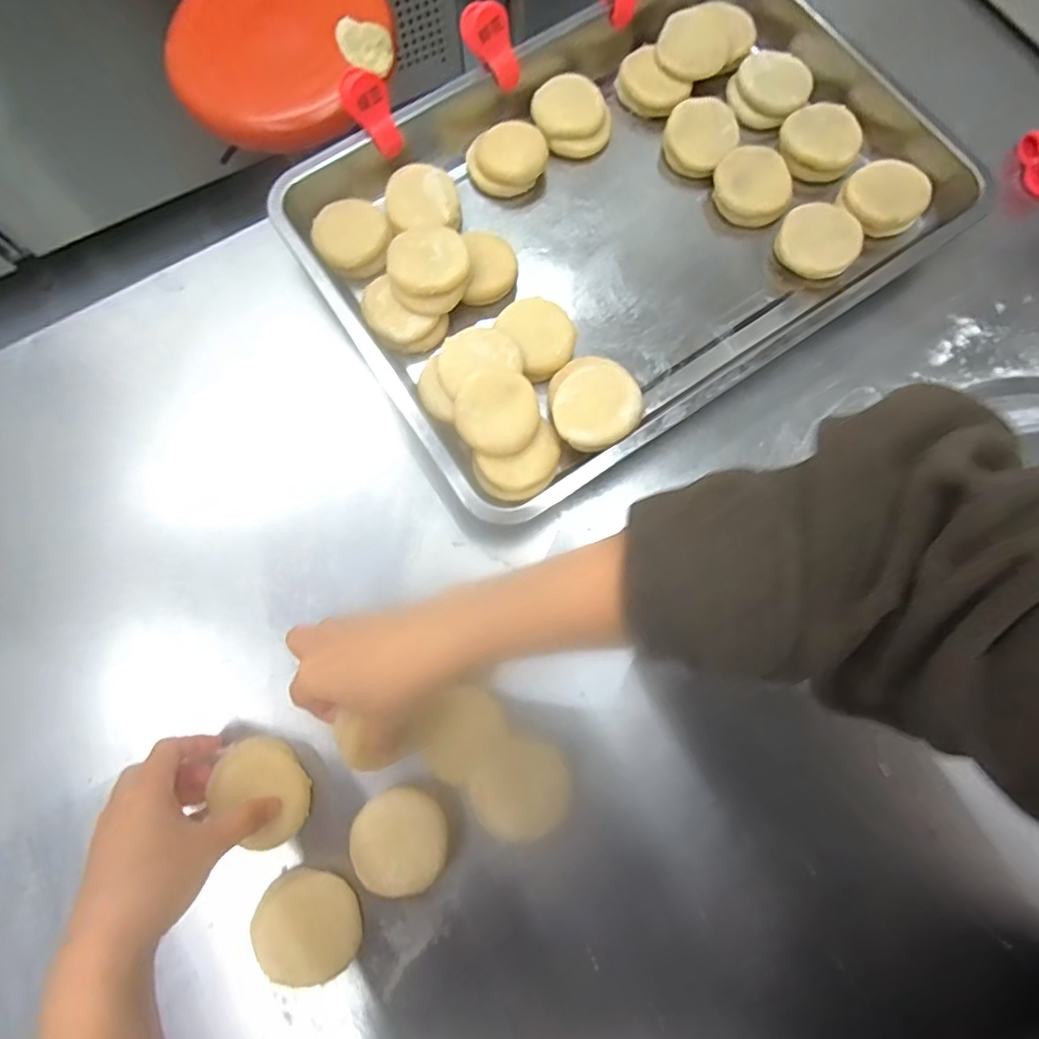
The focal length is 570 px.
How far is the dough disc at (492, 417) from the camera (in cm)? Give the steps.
Edge pixels: (497, 367), (497, 457)
Actual size ≈ 6.6 cm
Size in pixels = 457 - 367 = 90 px
Depth = focal length × actual size / size in pixels = 570 × 6.6 / 90 = 41.8 cm
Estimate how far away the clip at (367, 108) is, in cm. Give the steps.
Edge pixels: (359, 68), (387, 159)
Actual size ≈ 7.6 cm
Size in pixels = √((387 - 359)² + (159 - 68)²) = 95 px
Depth = focal length × actual size / size in pixels = 570 × 7.6 / 95 = 45.6 cm
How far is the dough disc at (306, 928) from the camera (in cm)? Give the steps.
Edge pixels: (306, 867), (306, 988)
Actual size ≈ 7.8 cm
Size in pixels = 988 - 867 = 121 px
Depth = focal length × actual size / size in pixels = 570 × 7.8 / 121 = 36.7 cm
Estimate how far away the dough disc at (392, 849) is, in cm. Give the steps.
Edge pixels: (398, 786), (398, 898)
Actual size ≈ 7.4 cm
Size in pixels = 898 - 786 = 112 px
Depth = focal length × actual size / size in pixels = 570 × 7.4 / 112 = 37.7 cm
